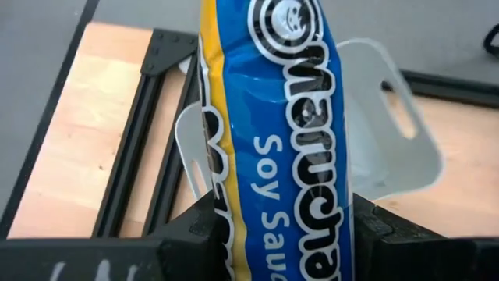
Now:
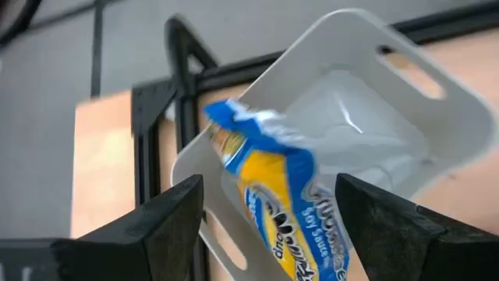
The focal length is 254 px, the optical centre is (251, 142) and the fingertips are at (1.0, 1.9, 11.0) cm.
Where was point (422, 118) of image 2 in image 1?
[391, 151]
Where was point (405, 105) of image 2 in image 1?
[382, 136]
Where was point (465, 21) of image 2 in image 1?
[454, 90]
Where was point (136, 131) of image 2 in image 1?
[145, 70]
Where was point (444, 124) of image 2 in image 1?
[404, 160]
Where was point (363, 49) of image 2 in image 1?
[370, 81]
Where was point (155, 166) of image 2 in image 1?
[152, 109]
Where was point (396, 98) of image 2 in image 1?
[378, 128]
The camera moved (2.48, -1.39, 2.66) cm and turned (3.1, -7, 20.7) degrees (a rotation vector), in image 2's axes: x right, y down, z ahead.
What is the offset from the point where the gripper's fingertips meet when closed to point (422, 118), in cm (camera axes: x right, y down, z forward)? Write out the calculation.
In image 1: (391, 151)
Lens distortion: small
Corrected for the turn = (391, 151) rotated by (-3.1, 7, -20.7) degrees = (430, 106)
Disparity in y = 106 − 118 = -12 px
Pixels from centre = 106 − 142 = -36 px
Depth = (focal length × move down − pixels from centre × move ahead) / disparity = (254 × (-1.39) − (-36) × 2.66) / (-12) = (-353.06 − (-95.76)) / (-12) = -257.3 / (-12) = 21.4 cm
Right of the camera ≈ 14.6 cm
Down from the camera ≈ -2.1 cm
From the fingertips = (right, down, depth) − fingertips = (14.6, -2.1, 21.4) − (1.0, 1.9, 11.0) = (13.6, -4.0, 10.4) cm
Between the fingers? no
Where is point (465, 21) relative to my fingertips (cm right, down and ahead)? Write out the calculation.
In image 1: (454, 90)
Lens distortion: small
Corrected for the turn = (454, 90) rotated by (-3.1, 7, -20.7) degrees = (472, 19)
Disparity in x = 472 − 465 = 7 px, too small to triangulate
Depth ≈ 21.5 cm
Right of the camera ≈ 18.4 cm
Down from the camera ≈ -10.4 cm
From the fingertips = (right, down, depth) − fingertips = (18.4, -10.4, 21.5) − (1.0, 1.9, 11.0) = (17.4, -12.3, 10.5) cm
Between the fingers? no
